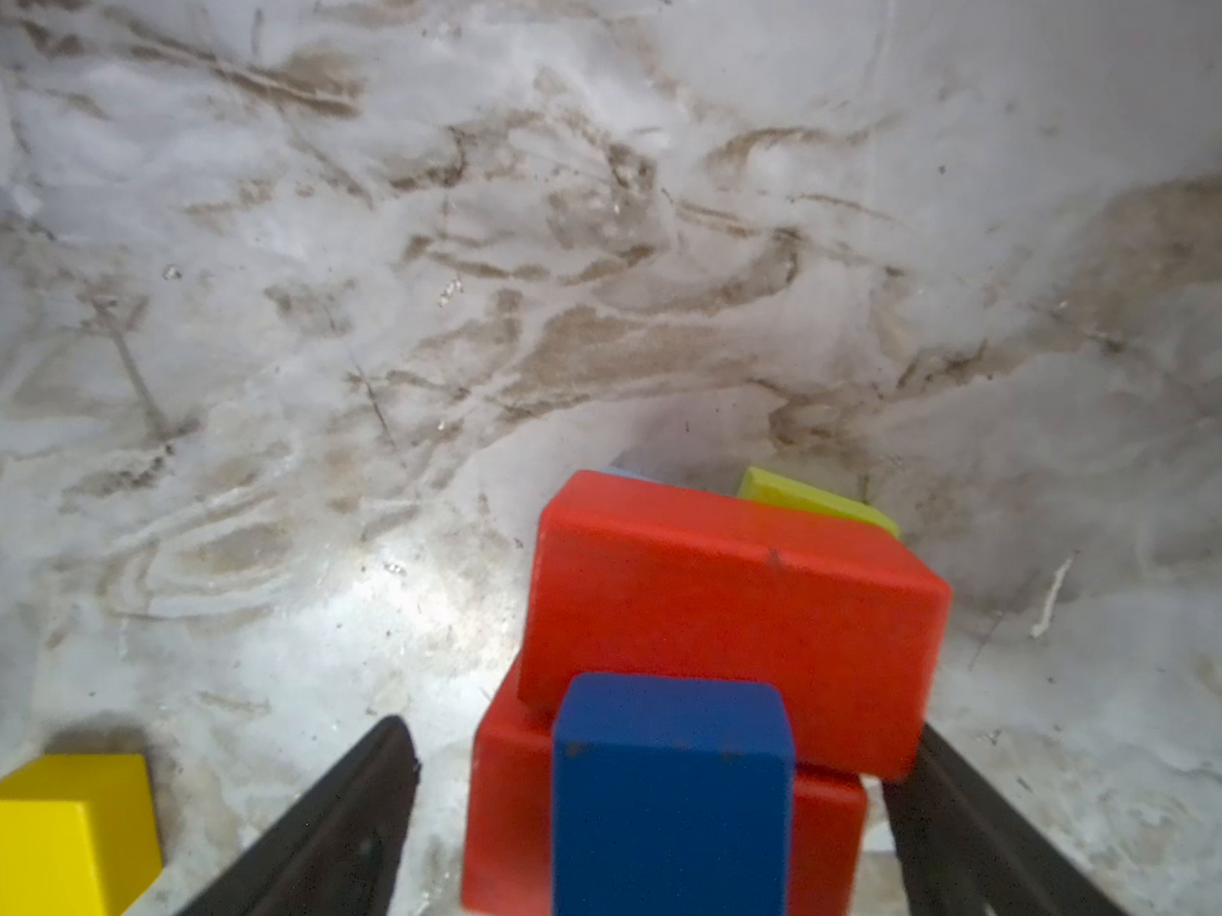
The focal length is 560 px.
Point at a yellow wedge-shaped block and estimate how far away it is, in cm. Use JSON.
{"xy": [771, 488], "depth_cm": 11.2}
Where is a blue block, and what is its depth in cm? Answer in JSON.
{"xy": [676, 753], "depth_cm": 6.6}
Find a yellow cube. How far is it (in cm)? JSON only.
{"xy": [63, 819], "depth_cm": 12.6}
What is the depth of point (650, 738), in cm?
6.8
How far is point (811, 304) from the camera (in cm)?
11.9
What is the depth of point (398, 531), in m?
0.130
